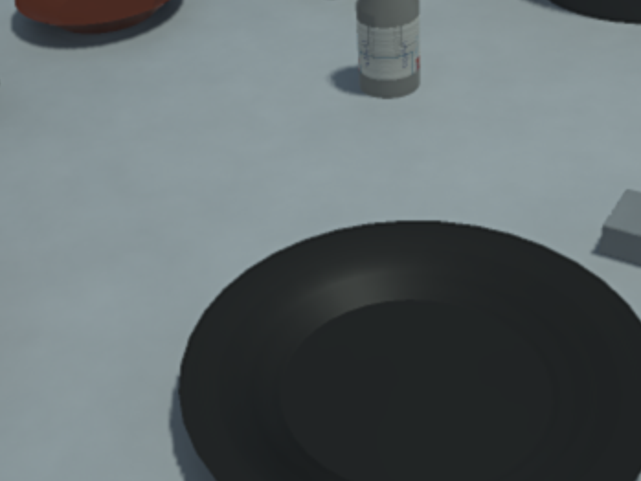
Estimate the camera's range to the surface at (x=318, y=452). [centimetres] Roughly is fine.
48 cm.
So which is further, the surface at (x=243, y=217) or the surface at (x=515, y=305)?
The surface at (x=243, y=217).
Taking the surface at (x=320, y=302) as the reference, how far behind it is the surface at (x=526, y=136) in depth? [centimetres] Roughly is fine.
13 cm.
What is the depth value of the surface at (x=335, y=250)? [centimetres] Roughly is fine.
57 cm.
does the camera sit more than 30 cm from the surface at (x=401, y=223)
Yes.
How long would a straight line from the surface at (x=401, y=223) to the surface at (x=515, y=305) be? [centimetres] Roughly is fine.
8 cm.
